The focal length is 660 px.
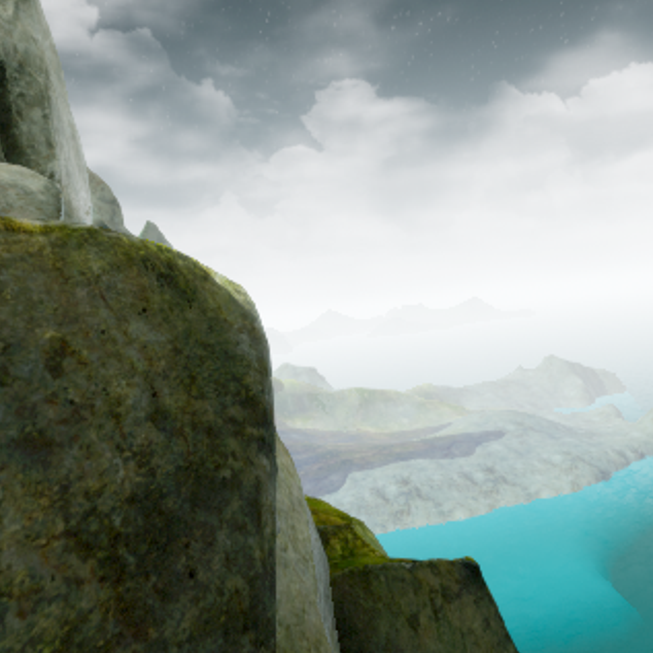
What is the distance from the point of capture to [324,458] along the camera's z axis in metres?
63.3

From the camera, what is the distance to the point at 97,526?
126 cm

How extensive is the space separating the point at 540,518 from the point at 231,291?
55.2 m

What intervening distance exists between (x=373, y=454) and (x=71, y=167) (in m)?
51.0

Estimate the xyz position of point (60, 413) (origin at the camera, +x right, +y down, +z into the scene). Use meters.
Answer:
(-0.46, 0.14, 1.27)

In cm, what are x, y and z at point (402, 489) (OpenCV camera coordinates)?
(647, 1234, 5545)

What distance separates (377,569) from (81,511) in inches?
488

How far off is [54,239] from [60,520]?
53 cm

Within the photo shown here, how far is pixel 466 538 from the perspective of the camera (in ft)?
166

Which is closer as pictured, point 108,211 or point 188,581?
point 188,581

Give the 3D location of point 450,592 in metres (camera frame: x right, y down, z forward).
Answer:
(2.45, 4.85, 13.42)

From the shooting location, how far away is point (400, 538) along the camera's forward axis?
5163 centimetres

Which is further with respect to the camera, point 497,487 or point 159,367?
point 497,487

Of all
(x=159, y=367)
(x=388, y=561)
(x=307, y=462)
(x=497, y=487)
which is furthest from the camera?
(x=307, y=462)

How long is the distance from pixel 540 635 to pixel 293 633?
36709 mm

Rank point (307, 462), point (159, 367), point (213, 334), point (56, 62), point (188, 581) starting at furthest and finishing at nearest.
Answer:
1. point (307, 462)
2. point (56, 62)
3. point (213, 334)
4. point (159, 367)
5. point (188, 581)

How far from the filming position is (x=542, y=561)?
45980 millimetres

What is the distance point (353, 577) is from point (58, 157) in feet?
31.2

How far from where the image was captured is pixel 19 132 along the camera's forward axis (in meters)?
12.3

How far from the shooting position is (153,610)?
4.22 ft

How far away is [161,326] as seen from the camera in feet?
5.03

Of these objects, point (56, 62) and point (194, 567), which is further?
point (56, 62)

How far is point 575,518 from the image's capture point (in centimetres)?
5228
